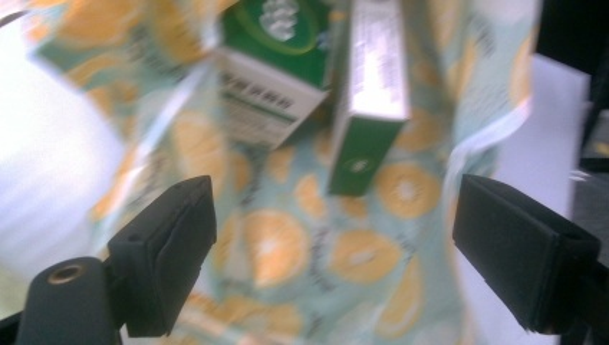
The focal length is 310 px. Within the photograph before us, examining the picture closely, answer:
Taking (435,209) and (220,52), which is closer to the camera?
(220,52)

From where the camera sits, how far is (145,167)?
15.1cm

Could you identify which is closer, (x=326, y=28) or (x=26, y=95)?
(x=326, y=28)

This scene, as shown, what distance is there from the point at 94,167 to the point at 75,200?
2.6cm

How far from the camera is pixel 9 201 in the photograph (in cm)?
20.3

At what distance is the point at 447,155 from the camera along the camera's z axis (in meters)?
0.251

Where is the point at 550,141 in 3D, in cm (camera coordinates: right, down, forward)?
(22.4, -2.8, 28.2)

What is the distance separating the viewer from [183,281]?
0.250 ft

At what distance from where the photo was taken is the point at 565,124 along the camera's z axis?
0.293 meters

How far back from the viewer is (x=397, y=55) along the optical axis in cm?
17.1

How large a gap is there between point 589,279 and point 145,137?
0.165 m

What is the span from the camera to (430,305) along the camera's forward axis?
19.5 cm

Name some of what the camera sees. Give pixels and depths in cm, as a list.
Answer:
- bag [302, 252]: 20.4 cm

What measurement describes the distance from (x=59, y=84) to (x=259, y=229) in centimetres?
20.6

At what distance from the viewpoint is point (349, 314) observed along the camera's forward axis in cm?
19.3

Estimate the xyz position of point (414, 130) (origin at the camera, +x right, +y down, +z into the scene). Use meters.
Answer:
(0.092, -0.036, 0.262)

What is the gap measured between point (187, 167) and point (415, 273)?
15.6 centimetres

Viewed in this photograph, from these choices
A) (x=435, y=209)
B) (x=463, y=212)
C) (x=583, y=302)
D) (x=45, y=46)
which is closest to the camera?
(x=583, y=302)
